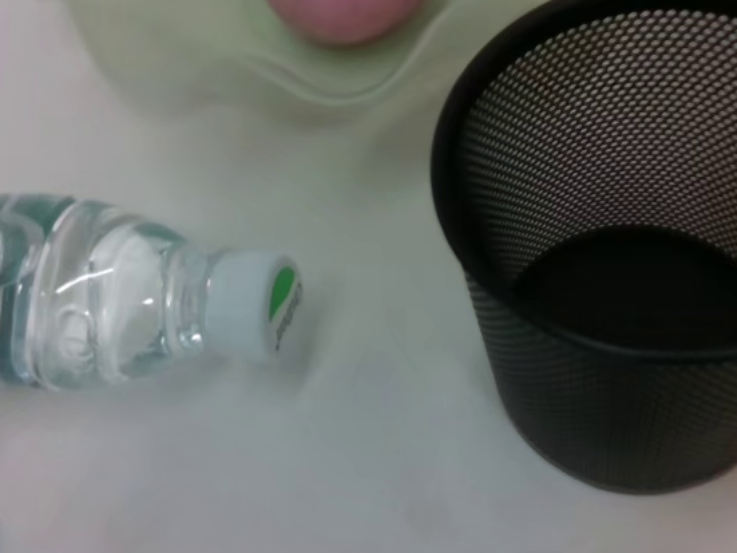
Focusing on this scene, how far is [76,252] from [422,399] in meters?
0.11

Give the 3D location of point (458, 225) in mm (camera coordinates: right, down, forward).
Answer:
(17, -10, 155)

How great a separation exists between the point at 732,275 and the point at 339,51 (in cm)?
16.0

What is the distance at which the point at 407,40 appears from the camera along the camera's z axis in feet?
1.00

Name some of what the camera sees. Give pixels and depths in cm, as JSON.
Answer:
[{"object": "pen holder", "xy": [629, 232], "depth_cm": 24.7}, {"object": "bottle", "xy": [100, 315], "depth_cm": 23.6}, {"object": "peach", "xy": [341, 0], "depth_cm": 27.1}]

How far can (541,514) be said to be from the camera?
0.22 meters

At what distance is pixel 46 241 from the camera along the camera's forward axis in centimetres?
23.8

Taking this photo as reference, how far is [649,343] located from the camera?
0.23 meters

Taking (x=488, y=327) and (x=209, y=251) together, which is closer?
(x=488, y=327)

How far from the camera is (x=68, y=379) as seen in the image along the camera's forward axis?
24.2 centimetres

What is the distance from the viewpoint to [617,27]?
0.572ft

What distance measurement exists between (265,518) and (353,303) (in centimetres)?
7.3

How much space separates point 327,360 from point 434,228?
0.190ft

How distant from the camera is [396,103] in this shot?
30.3 centimetres

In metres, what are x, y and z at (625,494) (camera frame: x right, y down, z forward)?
(0.069, 0.059, 0.218)

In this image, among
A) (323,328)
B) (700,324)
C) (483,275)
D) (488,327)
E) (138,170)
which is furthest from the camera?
(138,170)

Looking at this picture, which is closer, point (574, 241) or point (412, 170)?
point (574, 241)

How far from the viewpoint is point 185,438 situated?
25.9 cm
